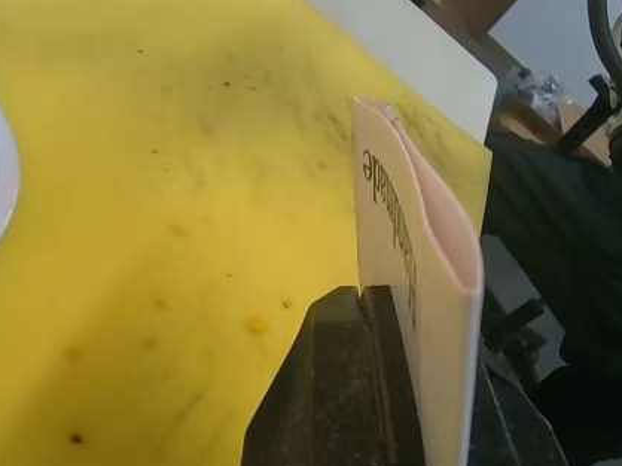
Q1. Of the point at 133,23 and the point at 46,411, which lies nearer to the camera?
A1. The point at 46,411.

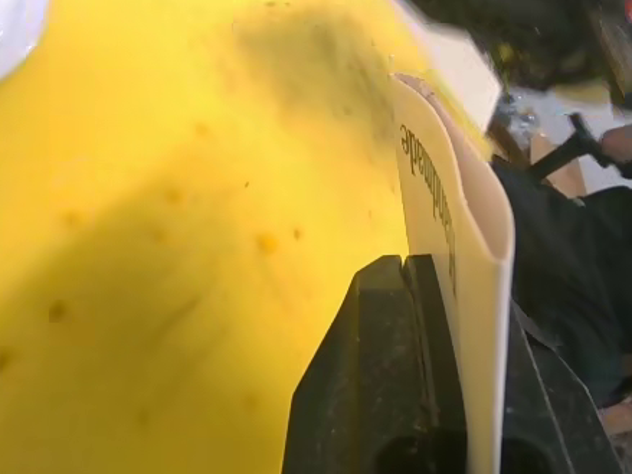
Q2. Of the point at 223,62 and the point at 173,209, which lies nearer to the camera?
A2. The point at 173,209.

